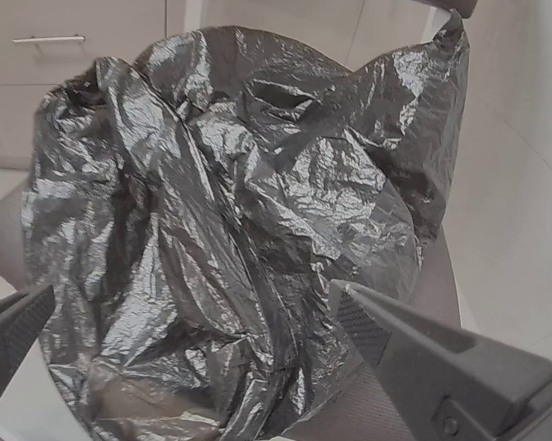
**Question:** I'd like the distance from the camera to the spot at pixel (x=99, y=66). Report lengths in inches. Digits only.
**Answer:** 7.9

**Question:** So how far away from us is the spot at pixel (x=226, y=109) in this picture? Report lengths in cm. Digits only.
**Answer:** 22.7

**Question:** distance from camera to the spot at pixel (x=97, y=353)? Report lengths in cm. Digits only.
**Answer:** 12.1

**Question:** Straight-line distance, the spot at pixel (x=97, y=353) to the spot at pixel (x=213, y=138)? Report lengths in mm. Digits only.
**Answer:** 152

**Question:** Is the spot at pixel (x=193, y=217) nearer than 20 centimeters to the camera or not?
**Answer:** Yes.

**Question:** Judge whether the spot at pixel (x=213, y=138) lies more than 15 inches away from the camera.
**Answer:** No.

